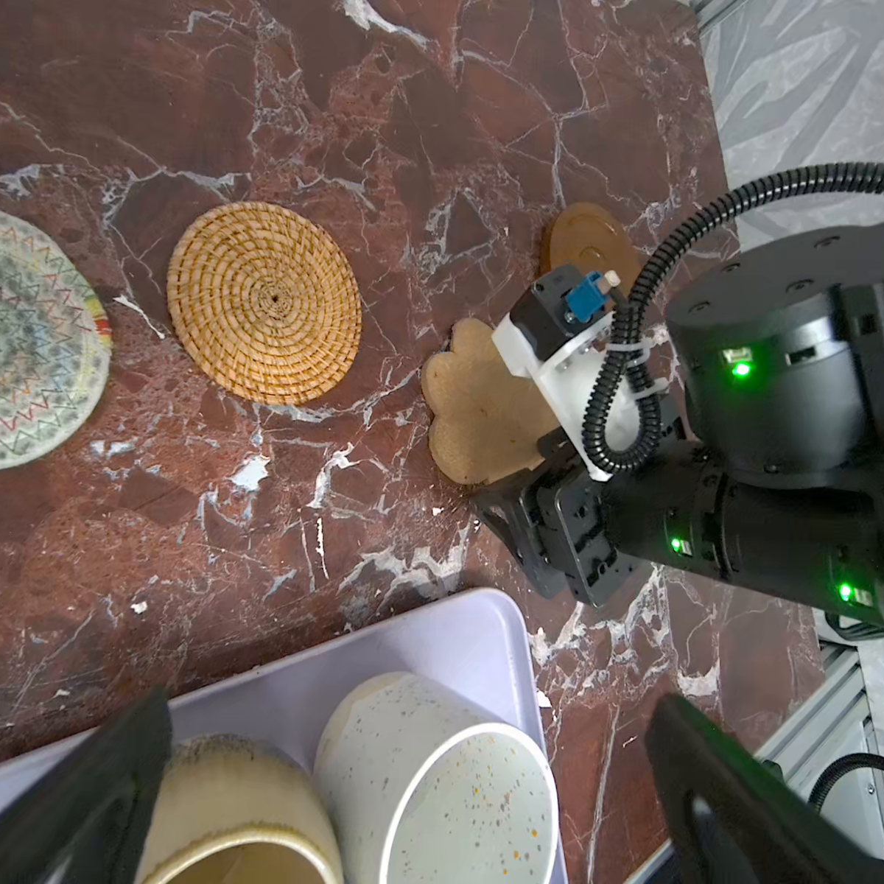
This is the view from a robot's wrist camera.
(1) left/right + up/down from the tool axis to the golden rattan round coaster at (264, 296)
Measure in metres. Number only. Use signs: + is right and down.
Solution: (-0.075, -0.031)
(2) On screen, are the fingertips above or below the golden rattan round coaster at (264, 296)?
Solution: below
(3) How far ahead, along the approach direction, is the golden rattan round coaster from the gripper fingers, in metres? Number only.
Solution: 0.218
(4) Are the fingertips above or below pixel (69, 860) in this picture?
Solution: above
